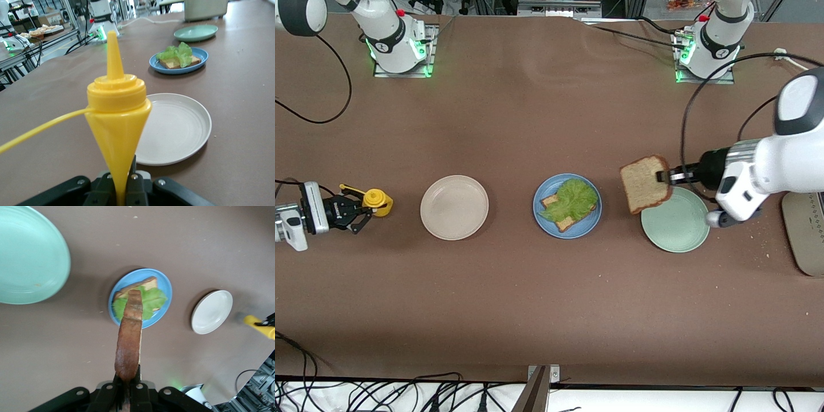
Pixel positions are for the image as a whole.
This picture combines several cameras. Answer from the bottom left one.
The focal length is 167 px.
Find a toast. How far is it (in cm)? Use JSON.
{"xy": [130, 336], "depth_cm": 13.2}
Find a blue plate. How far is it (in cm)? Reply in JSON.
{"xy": [164, 290], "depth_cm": 52.4}
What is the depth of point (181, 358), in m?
0.778
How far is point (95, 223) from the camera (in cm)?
36.6
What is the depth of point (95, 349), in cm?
54.3
